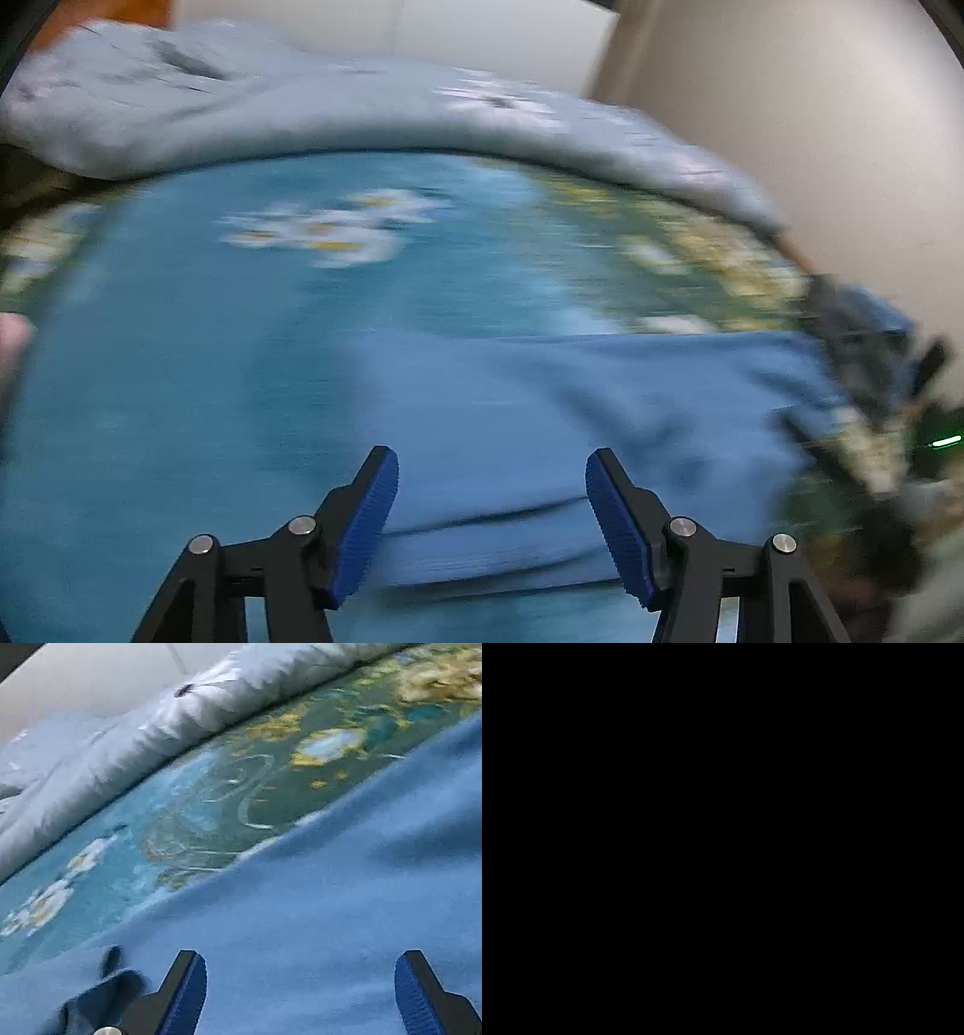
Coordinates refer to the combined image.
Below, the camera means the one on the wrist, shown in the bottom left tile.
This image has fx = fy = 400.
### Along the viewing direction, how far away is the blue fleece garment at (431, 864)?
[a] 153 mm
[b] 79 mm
a

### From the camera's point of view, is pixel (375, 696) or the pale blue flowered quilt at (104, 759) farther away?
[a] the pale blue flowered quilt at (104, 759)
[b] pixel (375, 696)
a

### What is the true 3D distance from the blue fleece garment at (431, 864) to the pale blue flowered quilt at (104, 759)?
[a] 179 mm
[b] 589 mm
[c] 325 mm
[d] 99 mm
b

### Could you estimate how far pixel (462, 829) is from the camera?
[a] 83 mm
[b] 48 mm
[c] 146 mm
c

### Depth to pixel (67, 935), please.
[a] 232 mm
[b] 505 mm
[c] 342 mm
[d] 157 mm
c

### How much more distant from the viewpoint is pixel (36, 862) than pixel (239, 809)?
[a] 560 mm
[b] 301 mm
b

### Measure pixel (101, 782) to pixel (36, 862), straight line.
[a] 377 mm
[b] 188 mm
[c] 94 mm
b

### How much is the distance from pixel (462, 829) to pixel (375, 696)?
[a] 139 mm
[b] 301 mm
b

